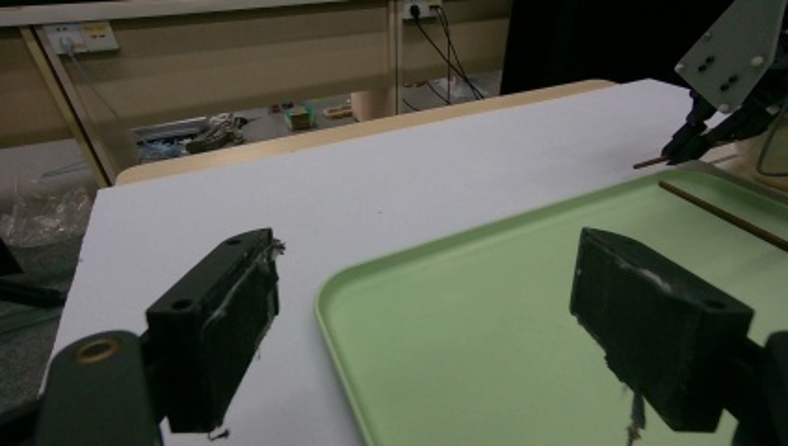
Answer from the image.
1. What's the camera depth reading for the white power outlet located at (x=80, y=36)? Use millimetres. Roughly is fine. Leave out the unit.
1283
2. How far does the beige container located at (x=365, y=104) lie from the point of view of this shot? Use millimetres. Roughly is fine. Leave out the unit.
2142
